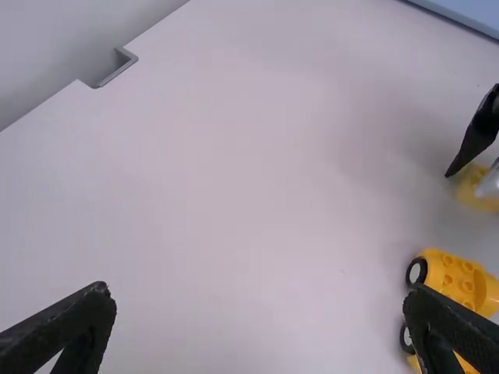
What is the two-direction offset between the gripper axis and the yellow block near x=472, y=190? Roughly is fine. The gripper should go 22 centimetres to the right and 6 centimetres down.
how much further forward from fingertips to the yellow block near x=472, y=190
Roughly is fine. I'd say 20 centimetres.
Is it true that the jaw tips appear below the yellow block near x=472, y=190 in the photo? Yes.
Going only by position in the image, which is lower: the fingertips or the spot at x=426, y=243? In the image, the fingertips appear lower than the spot at x=426, y=243.
